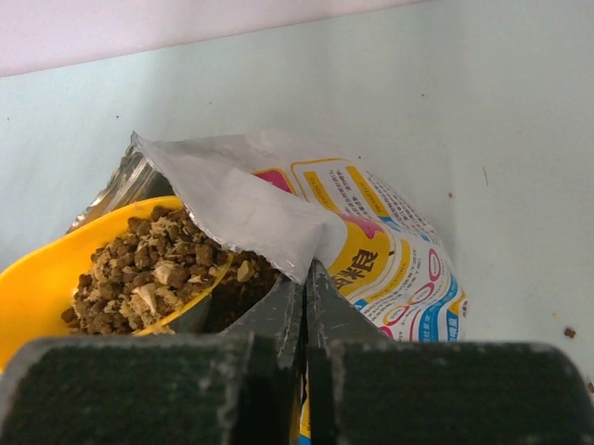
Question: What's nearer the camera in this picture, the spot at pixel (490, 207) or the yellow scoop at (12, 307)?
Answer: The yellow scoop at (12, 307) is in front.

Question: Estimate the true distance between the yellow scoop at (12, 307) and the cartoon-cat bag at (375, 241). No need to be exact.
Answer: Estimated: 0.17 m.

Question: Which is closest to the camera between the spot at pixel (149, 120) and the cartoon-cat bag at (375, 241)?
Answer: It's the cartoon-cat bag at (375, 241).

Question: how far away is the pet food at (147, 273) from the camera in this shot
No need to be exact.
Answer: 0.18 m, roughly.

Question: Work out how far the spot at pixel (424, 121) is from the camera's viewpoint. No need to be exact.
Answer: Looks like 0.50 m.

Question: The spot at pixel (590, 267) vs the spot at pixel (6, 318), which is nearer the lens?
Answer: The spot at pixel (6, 318) is in front.

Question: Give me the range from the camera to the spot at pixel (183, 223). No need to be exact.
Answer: The spot at pixel (183, 223) sits about 0.18 m away.

